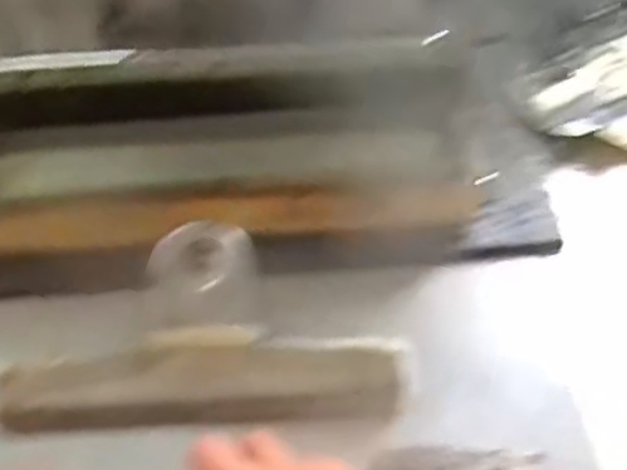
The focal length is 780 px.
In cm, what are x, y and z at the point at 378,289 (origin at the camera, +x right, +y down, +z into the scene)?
(4.2, 3.6, 51.1)

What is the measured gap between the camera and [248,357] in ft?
1.47

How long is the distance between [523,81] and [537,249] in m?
0.14

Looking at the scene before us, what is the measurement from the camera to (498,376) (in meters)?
0.48

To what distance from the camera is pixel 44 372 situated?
439mm

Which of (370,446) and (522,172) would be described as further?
(522,172)

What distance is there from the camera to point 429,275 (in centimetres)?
51.2

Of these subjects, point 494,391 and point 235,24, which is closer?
point 494,391

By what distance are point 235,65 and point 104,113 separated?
0.296 ft

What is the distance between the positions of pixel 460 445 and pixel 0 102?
0.35 m

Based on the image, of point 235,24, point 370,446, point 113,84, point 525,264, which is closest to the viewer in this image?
point 370,446

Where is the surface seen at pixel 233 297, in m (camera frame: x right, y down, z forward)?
(-0.047, 0.036, 0.450)

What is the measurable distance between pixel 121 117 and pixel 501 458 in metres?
0.31

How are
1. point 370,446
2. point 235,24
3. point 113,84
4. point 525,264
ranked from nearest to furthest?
1. point 370,446
2. point 113,84
3. point 525,264
4. point 235,24

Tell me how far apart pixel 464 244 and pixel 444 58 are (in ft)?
0.41

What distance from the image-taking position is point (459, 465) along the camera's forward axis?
0.44 meters

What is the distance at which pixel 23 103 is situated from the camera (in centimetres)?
48.5

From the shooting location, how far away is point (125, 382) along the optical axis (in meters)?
0.44

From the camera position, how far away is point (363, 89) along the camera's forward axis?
20.15 inches

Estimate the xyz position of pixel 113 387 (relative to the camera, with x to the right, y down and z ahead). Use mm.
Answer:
(-114, 87, 444)

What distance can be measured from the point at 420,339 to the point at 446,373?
0.03 metres

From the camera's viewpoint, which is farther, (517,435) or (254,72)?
(254,72)

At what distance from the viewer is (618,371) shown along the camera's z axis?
1.652 ft
